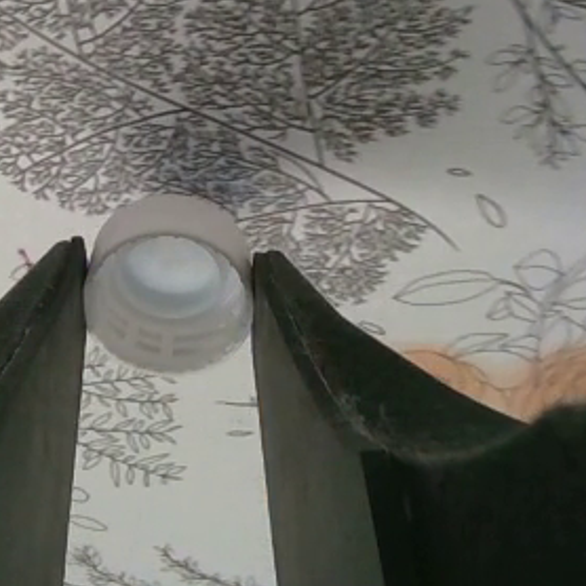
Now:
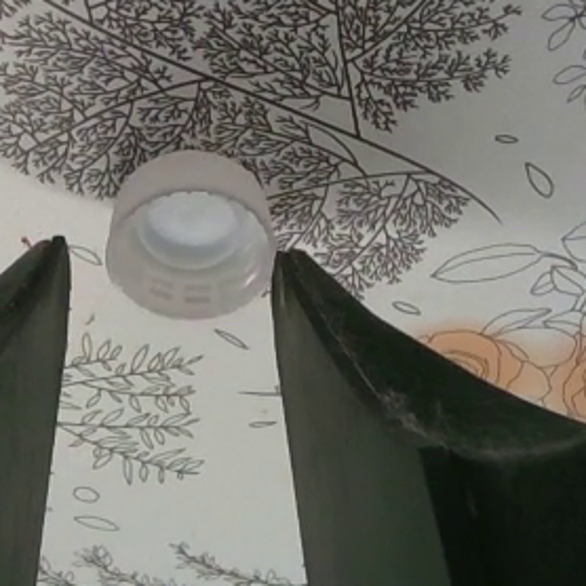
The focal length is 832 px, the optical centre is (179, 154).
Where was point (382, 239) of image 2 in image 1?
[347, 261]
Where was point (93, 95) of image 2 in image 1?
[83, 122]
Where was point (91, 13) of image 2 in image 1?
[81, 48]
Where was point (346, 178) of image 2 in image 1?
[312, 203]
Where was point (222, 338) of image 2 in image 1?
hidden
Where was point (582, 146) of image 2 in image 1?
[530, 181]
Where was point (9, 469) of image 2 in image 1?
on the gripper
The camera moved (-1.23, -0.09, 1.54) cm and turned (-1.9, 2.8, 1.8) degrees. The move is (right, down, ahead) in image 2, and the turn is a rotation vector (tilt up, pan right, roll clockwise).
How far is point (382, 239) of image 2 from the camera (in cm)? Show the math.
In image 1: (347, 261)
Lens distortion: small
Corrected for the turn = (347, 261) rotated by (1.9, -2.8, -1.8) degrees = (307, 228)
Shift in x = 307 − 382 = -75 px
Pixels from centre = 307 − 179 = 128 px
Depth = (focal length × move right − pixels from centre × move ahead) ÷ shift = (832 × (-1.23) − 128 × 1.54) ÷ (-75) = (-1023.36 − 197.12) ÷ (-75) = -1220.48 ÷ (-75) = 16.3 cm
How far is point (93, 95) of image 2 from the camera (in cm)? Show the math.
In image 1: (83, 122)
Lens distortion: small
Corrected for the turn = (83, 122) rotated by (1.9, -2.8, -1.8) degrees = (40, 98)
Shift in x = 40 − 93 = -53 px
Pixels from centre = 40 − 179 = -139 px
Depth = (focal length × move right − pixels from centre × move ahead) ÷ shift = (832 × (-1.23) − (-139) × 1.54) ÷ (-53) = (-1023.36 − (-214.06)) ÷ (-53) = -809.3 ÷ (-53) = 15.3 cm
